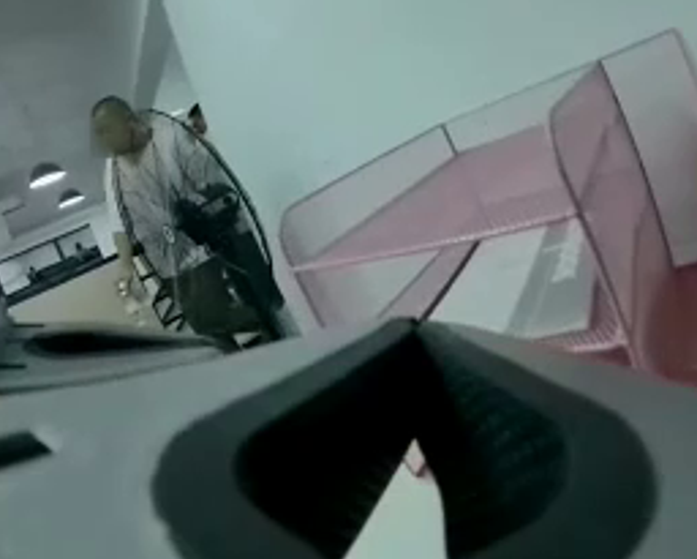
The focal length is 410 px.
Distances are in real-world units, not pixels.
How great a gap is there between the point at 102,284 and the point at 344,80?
2.43 meters

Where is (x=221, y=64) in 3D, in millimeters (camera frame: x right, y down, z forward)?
(-488, -735, 1346)

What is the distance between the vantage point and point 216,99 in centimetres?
155.6

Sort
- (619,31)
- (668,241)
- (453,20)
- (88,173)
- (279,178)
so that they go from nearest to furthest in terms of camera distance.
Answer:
1. (619,31)
2. (668,241)
3. (453,20)
4. (279,178)
5. (88,173)

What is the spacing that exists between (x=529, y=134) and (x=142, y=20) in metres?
2.26

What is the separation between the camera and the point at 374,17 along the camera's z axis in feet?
2.14

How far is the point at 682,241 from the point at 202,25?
1.62m

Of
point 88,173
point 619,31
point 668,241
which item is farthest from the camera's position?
point 88,173

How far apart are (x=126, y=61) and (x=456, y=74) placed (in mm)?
2996

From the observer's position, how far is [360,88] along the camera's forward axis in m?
0.80

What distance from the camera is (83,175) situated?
583.0 centimetres

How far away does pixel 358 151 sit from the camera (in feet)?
3.03

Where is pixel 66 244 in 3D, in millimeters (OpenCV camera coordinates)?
(-5010, -311, 7048)

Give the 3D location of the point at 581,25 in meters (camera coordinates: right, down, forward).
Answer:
(0.284, -0.296, 0.381)

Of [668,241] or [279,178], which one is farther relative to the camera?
[279,178]

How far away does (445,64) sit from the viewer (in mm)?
587

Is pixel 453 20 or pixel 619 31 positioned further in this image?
pixel 453 20

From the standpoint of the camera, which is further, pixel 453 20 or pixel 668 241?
pixel 453 20

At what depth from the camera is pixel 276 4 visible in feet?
2.89

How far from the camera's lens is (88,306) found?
2.59 metres

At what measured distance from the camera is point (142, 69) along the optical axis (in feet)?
8.12

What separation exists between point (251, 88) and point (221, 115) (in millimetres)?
412

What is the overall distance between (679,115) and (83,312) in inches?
120.17
